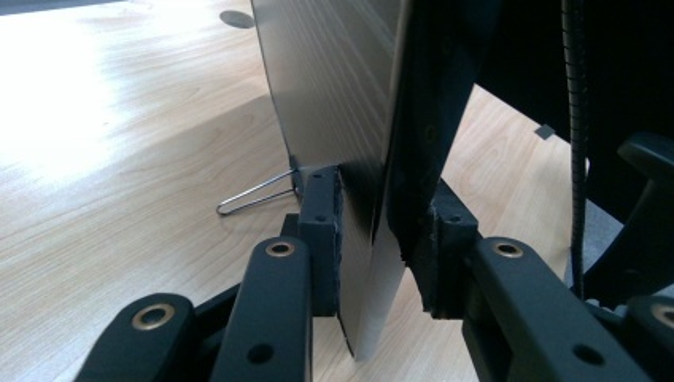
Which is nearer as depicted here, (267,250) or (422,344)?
(267,250)

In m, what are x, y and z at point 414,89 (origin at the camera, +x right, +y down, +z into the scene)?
(0.014, -0.019, 0.065)

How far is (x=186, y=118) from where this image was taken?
33.4 centimetres

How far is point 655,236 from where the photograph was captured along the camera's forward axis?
0.338m

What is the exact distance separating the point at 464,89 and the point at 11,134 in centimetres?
34.5

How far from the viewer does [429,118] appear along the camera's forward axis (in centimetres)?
6.9

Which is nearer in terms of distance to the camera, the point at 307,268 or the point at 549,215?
the point at 307,268

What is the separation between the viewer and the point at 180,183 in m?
0.285

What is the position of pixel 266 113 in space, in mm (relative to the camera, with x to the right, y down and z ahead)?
(-77, -84, 373)

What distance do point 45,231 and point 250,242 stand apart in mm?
135

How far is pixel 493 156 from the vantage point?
452mm

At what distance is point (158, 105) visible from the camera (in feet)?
1.092

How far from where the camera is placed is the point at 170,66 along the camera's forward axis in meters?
0.377

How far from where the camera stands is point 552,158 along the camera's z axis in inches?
19.55

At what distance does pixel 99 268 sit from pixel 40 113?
161mm

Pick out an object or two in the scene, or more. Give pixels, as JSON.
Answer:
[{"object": "sign", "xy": [334, 96]}, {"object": "wire stand", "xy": [256, 194]}]

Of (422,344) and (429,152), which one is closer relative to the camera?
(429,152)

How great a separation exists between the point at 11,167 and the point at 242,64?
0.819 feet
